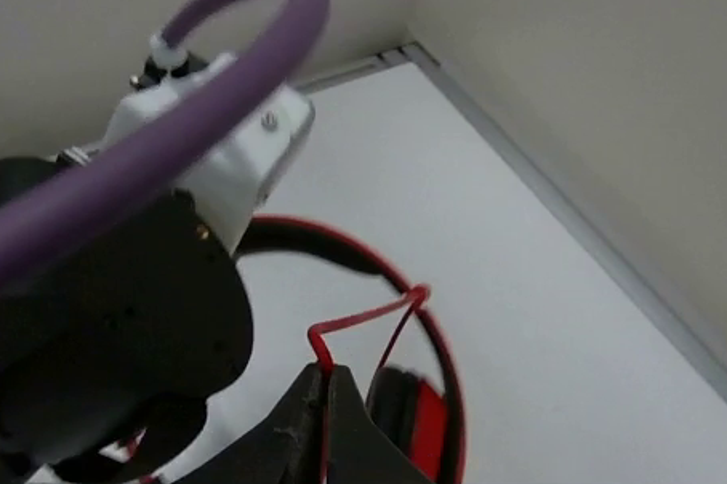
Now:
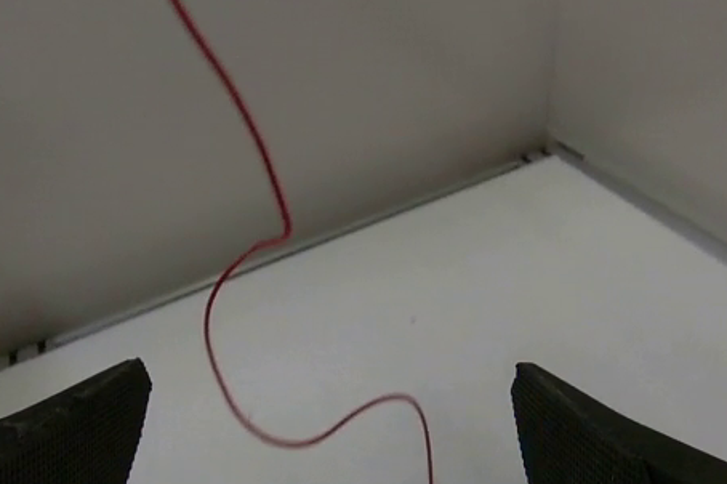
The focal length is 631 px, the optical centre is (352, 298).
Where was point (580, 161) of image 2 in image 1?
[435, 68]
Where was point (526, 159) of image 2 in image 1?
[382, 58]
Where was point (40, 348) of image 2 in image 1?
out of view
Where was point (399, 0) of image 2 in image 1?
out of view
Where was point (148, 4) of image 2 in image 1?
out of view
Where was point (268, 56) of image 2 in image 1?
out of view
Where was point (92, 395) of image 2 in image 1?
on the gripper
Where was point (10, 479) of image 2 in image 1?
on the gripper
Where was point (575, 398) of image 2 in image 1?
on the gripper
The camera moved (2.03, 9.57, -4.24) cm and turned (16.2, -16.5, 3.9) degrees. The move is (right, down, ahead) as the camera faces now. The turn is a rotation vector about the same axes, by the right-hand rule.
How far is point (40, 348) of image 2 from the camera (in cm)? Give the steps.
Same point in image 1: out of view, so can't triangulate
Depth by eye: about 64.8 cm
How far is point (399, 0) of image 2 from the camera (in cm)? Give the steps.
Same point in image 1: out of view, so can't triangulate
Depth by eye: about 62.1 cm
